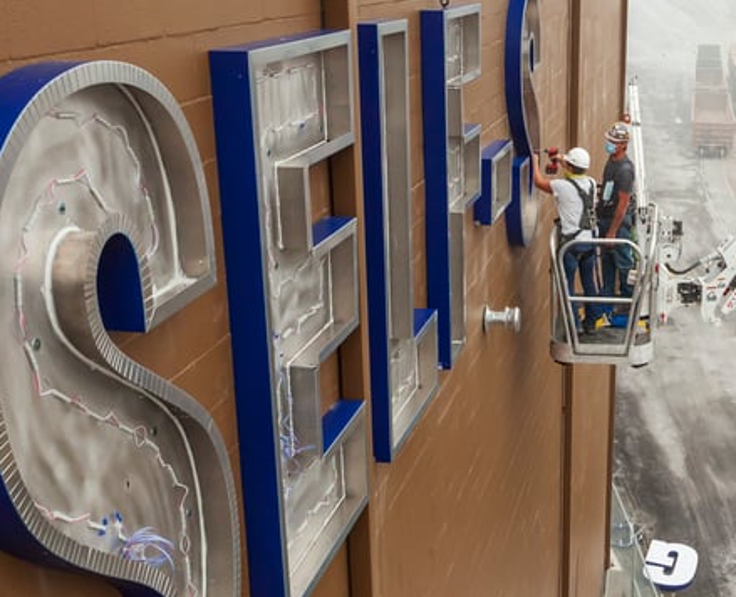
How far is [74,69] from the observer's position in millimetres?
2221

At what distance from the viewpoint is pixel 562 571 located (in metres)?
11.6

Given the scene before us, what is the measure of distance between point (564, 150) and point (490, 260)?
349 centimetres

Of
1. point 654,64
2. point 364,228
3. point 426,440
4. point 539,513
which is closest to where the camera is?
point 364,228

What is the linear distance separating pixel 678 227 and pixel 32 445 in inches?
503

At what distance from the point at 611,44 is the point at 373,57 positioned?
1122 centimetres

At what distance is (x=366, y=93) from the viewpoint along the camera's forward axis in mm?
4511

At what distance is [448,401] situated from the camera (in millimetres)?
6384

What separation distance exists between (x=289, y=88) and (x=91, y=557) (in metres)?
1.77

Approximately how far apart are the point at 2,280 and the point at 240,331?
4.33ft

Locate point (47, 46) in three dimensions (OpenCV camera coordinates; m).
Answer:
(-0.65, -0.51, 2.34)

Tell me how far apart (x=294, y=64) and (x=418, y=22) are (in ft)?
6.71

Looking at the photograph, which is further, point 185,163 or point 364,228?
point 364,228

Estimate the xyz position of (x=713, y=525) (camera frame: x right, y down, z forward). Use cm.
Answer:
(750, 493, 2414)

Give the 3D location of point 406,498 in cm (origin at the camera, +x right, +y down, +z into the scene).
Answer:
(19, 97, 540)

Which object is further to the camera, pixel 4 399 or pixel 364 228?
pixel 364 228

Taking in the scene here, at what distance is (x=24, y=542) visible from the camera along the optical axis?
6.93 feet

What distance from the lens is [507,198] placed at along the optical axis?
25.3 ft

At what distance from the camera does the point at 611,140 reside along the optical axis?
30.3 feet

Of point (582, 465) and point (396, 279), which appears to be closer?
point (396, 279)

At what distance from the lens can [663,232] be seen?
12.9m

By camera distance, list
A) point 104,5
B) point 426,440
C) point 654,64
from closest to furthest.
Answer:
point 104,5, point 426,440, point 654,64

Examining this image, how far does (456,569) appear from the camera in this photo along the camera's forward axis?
6.58m
